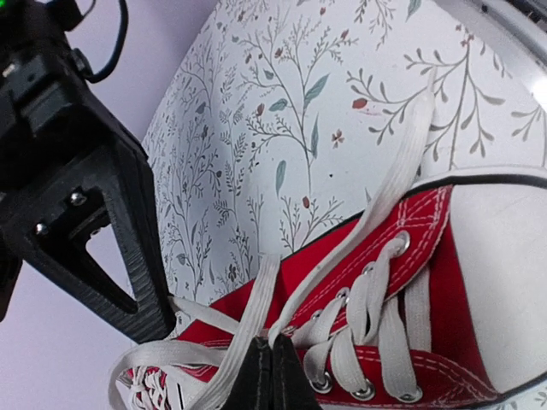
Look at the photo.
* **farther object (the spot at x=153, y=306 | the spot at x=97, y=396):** spot at x=97, y=396
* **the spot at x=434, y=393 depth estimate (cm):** 6
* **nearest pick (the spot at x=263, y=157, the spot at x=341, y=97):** spot at x=341, y=97
